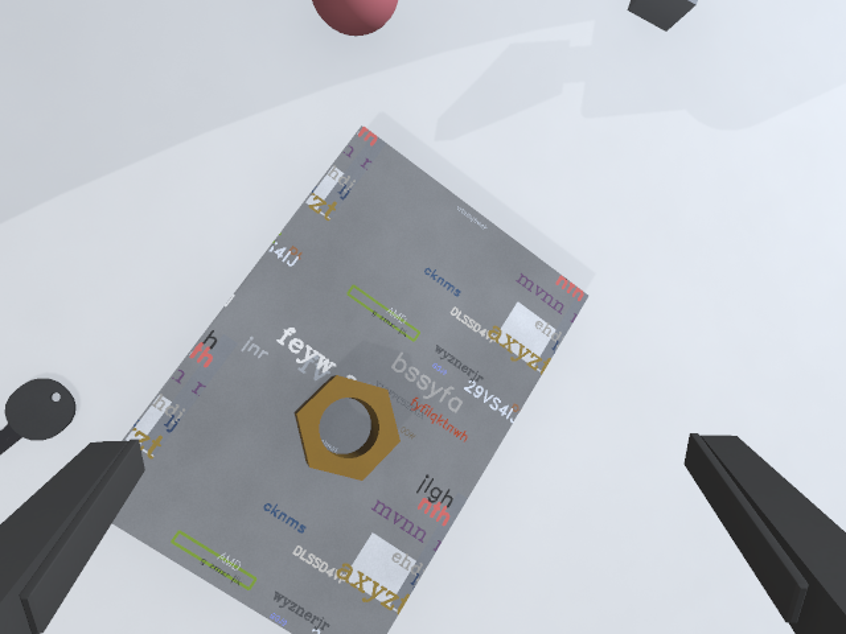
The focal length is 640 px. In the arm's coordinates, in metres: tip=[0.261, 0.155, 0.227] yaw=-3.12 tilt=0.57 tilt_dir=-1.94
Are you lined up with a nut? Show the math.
Nut: at (374, 441)
Spot straight below the gripper: (330, 420)
Offset right in the image ~ 0.016 m
Offset up in the image ~ -0.008 m
Image right, in the arm's axes = (cos(yaw), sin(yaw)) = (cos(-3.12), sin(-3.12)) = (-1.000, -0.022)
Image up, in the arm's axes = (-sin(yaw), cos(yaw)) = (0.022, -1.000)
Move = offset right * image right + offset up * image up = 0.016 * (-1.000, -0.022) + (-0.008) * (0.022, -1.000) = (-0.016, 0.008) m
Target = tip + move = (0.261, 0.155) + (-0.016, 0.008) = (0.245, 0.163) m
Distance to move = sqrt((-0.016)**2 + 0.008**2) = 0.018 m
Lined up (within 0.02 m)? 0.018 < 0.02, so yes
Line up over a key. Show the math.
Key: at (36, 412)
Spot straight below the gripper: (330, 420)
Offset right in the image ~ -0.121 m
Offset up in the image ~ 0.005 m
Image right, in the arm's axes = (cos(yaw), sin(yaw)) = (cos(-3.12), sin(-3.12)) = (-1.000, -0.022)
Image up, in the arm's axes = (-sin(yaw), cos(yaw)) = (0.022, -1.000)
Move = offset right * image right + offset up * image up = -0.121 * (-1.000, -0.022) + 0.005 * (0.022, -1.000) = (0.121, -0.002) m
Target = tip + move = (0.261, 0.155) + (0.121, -0.002) = (0.382, 0.153) m
Distance to move = sqrt(0.121**2 + (-0.002)**2) = 0.121 m
Lined up before the move (within 0.02 m)? 0.121 >= 0.02, so no
